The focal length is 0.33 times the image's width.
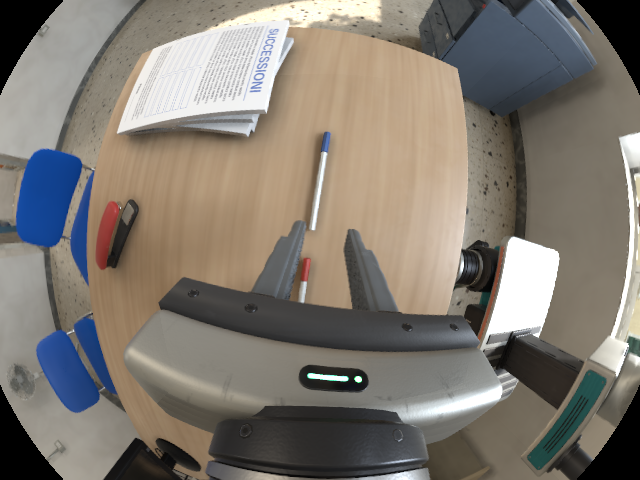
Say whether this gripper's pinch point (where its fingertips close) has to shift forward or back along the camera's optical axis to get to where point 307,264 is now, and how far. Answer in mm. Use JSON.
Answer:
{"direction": "forward", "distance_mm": 73}

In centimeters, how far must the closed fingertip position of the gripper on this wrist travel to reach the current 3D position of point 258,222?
12.1

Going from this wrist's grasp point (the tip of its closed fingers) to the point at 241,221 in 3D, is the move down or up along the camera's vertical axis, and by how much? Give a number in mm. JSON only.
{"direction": "up", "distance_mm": 22}

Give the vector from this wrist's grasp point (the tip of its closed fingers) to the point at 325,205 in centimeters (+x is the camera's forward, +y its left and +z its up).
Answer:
(7.9, -0.2, 4.3)

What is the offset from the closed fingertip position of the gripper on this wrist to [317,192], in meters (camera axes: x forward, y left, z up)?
(0.069, 0.009, 0.059)

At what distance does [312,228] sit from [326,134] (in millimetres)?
134

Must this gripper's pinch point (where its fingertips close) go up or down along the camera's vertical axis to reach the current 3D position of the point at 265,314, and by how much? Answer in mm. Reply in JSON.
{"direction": "down", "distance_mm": 29}

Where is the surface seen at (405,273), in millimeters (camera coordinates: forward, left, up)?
(296, -128, -50)

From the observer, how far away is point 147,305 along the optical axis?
0.286 meters

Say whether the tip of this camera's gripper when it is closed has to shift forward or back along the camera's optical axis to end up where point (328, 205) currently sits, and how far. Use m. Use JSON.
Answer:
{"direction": "forward", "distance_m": 0.079}

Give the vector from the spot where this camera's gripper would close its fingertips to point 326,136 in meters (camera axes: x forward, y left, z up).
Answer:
(0.063, -0.004, 0.141)

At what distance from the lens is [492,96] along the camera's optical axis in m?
0.806

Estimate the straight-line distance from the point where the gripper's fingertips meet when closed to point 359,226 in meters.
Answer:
0.097

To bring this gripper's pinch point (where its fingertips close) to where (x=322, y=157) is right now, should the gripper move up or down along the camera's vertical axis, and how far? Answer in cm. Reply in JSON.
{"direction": "up", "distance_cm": 10.9}

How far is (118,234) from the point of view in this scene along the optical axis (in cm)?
26.9

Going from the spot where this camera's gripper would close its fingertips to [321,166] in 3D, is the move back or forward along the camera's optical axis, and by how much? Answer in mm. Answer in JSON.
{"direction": "forward", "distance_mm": 67}

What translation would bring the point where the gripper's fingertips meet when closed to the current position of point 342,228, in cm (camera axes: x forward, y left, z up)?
(8.1, -2.6, 1.2)

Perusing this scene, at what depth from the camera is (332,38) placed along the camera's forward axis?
10.58 inches
